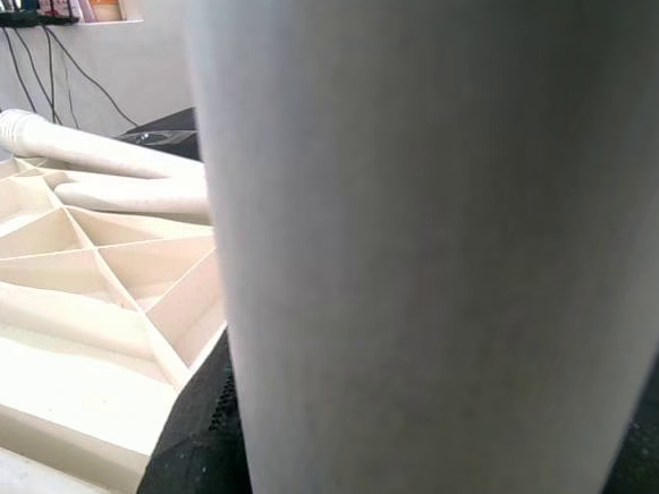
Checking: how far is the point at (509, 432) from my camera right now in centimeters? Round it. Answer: 5 cm.
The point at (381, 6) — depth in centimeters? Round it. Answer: 4 cm.
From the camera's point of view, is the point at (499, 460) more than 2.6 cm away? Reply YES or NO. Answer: YES.
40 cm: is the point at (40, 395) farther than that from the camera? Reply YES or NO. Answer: NO.
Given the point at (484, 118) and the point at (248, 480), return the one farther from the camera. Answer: The point at (248, 480).
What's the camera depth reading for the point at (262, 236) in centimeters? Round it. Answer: 5 cm.
